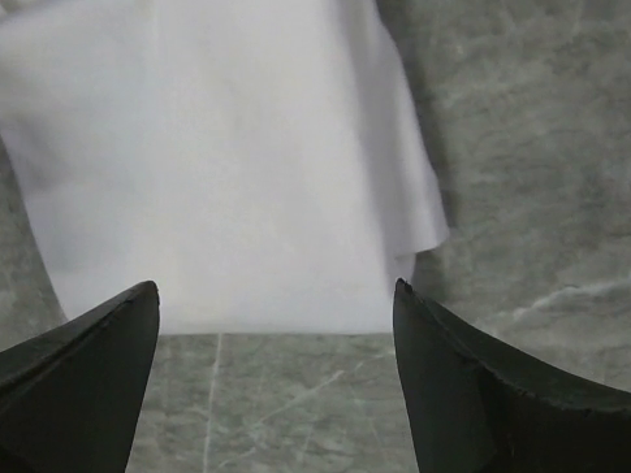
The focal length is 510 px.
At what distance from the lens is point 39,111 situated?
0.290 m

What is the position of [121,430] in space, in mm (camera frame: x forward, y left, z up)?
(115, 44, -45)

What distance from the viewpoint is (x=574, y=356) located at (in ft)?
0.814

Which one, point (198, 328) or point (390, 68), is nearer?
point (390, 68)

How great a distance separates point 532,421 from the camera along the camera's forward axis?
63mm

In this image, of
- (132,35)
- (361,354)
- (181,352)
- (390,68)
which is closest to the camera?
(390,68)

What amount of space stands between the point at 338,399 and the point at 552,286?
14.3 centimetres

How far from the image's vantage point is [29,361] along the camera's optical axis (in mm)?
85

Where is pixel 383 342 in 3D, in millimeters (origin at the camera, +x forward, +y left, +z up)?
(288, -37, -59)

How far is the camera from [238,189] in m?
0.245

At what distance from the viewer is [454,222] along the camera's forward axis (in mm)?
249

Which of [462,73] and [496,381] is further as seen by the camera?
[462,73]

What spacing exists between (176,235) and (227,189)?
0.048m

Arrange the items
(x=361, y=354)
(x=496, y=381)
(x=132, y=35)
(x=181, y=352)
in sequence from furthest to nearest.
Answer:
(x=181, y=352) > (x=361, y=354) > (x=132, y=35) > (x=496, y=381)

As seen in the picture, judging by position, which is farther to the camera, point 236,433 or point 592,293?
point 236,433

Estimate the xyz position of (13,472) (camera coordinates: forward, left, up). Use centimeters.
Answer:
(7.1, 4.3, -3.4)

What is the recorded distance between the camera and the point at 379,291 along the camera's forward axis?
23.5 cm

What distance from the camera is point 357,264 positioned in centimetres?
23.3

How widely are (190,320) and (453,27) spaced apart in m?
0.204

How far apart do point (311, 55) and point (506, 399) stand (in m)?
0.167

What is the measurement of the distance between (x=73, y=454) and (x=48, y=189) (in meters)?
0.262

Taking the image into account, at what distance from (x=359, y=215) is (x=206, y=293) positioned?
0.103 m

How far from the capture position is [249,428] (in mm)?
356
